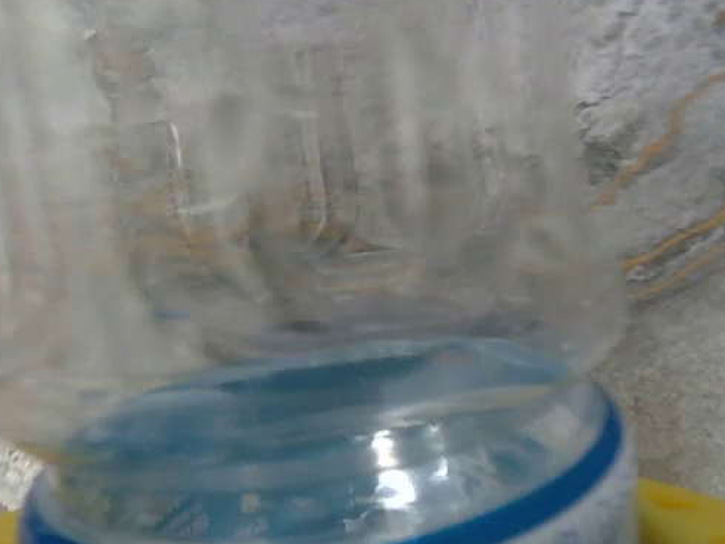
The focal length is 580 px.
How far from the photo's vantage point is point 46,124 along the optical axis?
0.326 feet

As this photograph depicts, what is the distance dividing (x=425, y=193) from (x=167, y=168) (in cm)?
4.4

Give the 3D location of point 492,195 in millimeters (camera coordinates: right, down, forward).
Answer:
(21, -12, 93)

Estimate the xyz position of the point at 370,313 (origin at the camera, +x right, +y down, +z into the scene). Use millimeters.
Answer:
(1, 7, 97)

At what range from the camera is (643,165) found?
0.090 metres

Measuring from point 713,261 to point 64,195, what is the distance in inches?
4.29

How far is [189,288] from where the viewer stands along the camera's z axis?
0.100 metres

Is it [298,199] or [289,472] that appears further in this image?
[298,199]

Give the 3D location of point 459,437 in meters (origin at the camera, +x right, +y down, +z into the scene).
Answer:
(0.013, 0.022, 0.077)

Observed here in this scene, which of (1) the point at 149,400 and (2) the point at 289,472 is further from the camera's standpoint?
(1) the point at 149,400

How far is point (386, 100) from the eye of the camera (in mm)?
93

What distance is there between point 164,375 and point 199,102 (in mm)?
48

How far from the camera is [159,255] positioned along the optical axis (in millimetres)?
100

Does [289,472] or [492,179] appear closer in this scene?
[289,472]

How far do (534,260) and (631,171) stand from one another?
0.020m

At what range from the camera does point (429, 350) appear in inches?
3.74

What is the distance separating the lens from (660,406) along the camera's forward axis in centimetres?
9.4

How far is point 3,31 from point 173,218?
4.3 centimetres

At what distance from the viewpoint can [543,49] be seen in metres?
0.089

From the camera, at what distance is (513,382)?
0.286 feet
